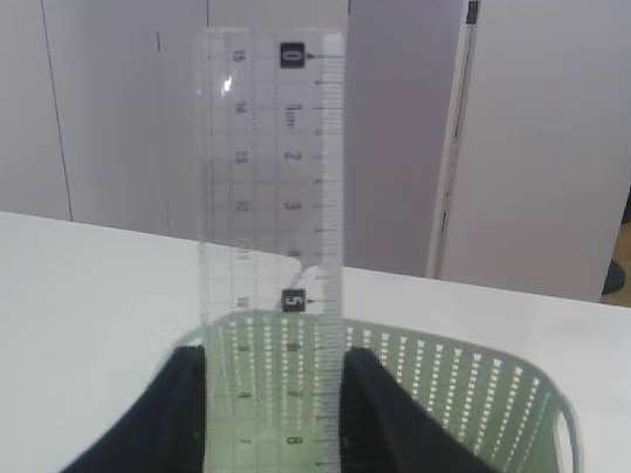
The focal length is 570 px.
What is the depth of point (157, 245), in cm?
76.7
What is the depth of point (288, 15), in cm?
169.7
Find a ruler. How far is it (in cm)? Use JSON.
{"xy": [268, 87], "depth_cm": 11.5}
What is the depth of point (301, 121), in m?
0.116
